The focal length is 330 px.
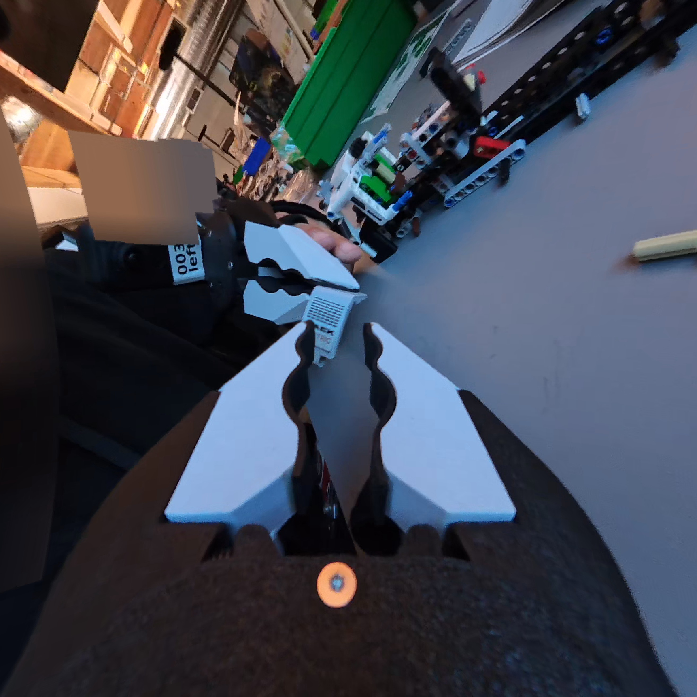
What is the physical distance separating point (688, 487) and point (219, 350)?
45.3 centimetres

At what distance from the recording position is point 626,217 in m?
0.134

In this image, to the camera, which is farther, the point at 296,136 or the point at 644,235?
the point at 296,136

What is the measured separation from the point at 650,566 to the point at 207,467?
11.6 cm

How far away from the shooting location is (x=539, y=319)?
0.144 m

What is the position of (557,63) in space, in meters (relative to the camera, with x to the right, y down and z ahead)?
(0.107, -0.146, 0.177)

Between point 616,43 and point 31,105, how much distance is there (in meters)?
4.484

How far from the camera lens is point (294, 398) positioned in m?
0.097

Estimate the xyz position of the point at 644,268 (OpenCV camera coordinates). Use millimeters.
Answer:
(106, -28, 120)

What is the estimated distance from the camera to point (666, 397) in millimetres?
99

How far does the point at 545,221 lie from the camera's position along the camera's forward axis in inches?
6.52

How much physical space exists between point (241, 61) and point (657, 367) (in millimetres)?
1725

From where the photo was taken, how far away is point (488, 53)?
0.985 feet

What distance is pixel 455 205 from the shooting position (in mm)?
234

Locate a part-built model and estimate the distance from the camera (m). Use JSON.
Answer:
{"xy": [417, 160], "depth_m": 0.223}

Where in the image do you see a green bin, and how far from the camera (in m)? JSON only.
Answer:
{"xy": [349, 76], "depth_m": 0.559}

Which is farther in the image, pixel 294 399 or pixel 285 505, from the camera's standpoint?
pixel 294 399

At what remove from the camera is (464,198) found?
22.9cm

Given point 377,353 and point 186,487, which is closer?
point 186,487
